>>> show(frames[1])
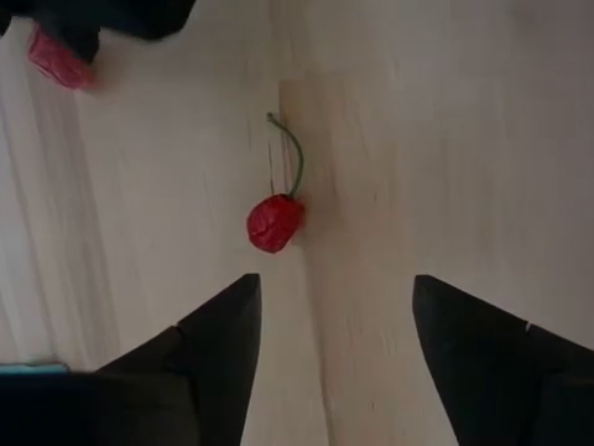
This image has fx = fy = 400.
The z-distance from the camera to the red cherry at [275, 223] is seventeen centimetres.
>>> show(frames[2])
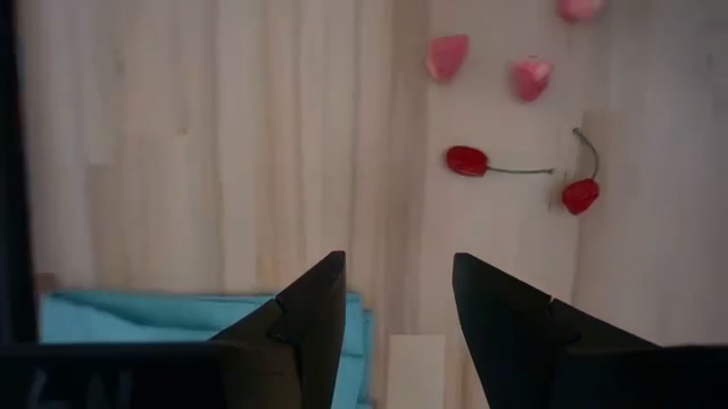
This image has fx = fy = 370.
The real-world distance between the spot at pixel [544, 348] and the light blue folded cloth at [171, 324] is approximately twenty-six centimetres.
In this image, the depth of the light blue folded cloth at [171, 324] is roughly twenty-six centimetres.
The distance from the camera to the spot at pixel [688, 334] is twenty-eight centimetres.
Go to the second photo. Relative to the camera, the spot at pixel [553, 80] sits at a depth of twenty-six centimetres.
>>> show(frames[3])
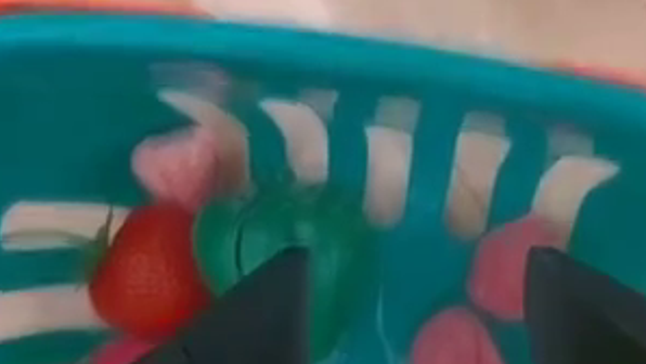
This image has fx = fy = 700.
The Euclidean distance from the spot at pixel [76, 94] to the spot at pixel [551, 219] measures fourteen centimetres.
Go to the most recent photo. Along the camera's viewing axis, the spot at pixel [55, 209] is twenty-two centimetres out.
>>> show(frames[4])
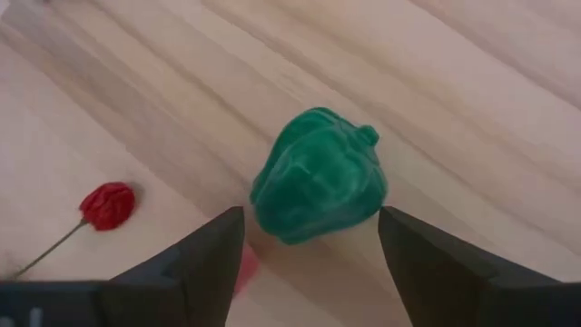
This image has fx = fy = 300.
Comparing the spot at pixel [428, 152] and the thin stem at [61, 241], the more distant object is the thin stem at [61, 241].
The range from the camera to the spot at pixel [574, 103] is thirteen centimetres.
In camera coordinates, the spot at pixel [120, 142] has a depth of sixteen centimetres.
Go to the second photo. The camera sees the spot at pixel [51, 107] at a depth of twenty-five centimetres.
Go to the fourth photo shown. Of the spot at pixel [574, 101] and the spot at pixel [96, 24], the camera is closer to the spot at pixel [574, 101].
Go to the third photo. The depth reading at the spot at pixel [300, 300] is nine centimetres.
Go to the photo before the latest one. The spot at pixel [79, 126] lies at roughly twenty centimetres from the camera.
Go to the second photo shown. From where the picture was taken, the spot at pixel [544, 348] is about six centimetres away.
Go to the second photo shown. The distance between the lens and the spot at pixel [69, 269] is twenty-six centimetres.
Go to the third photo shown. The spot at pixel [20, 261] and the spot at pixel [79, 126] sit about five centimetres from each other.
